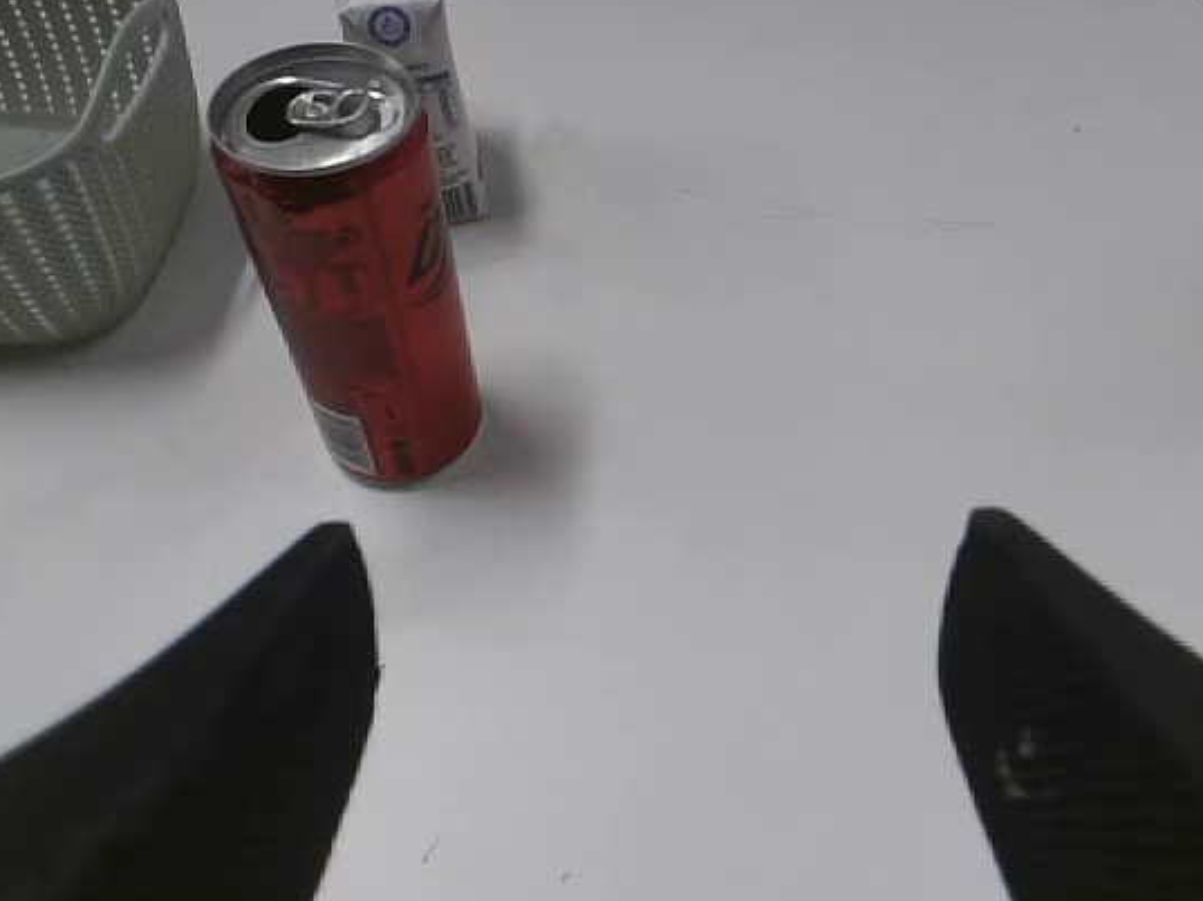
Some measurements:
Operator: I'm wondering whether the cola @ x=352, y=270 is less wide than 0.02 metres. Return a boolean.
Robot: False
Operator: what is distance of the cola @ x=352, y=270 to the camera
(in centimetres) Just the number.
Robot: 28.8
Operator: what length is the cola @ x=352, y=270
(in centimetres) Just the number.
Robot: 14.2
